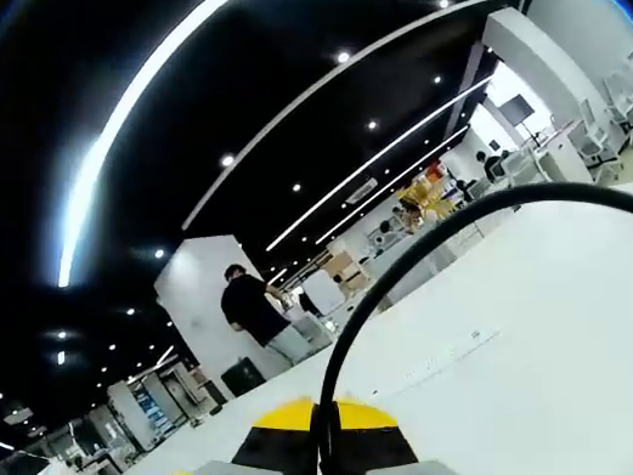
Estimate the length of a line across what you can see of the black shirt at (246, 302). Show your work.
True size ≈ 67.2 cm
Edge pixels: (233, 280), (269, 340)
Size in the image = √((269 - 233)² + (340 - 280)²) = 70 px
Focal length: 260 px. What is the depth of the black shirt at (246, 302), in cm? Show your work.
Distance from the camera = focal length · true size / size in the image = 260 · 67.2 / 70 = 249.6 cm
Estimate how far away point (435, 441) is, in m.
0.213
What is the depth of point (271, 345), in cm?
231.2
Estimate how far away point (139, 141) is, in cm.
165.7
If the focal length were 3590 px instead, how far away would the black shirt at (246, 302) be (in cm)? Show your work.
Distance from the camera = focal length · true size / size in the image = 3590 · 67.2 / 70 = 3446.4 cm
